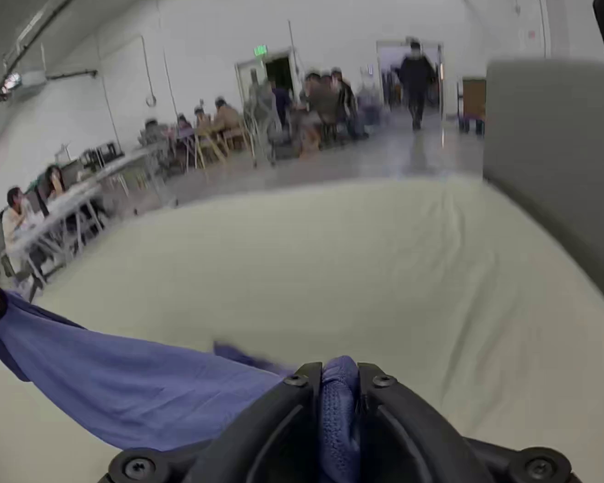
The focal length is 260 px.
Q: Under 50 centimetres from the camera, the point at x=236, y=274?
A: No.
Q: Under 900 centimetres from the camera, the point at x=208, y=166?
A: Yes.
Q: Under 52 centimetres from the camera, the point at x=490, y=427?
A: Yes.
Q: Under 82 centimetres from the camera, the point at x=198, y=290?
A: Yes.
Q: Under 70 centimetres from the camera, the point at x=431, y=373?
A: Yes.
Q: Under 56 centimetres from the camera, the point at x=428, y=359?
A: Yes.
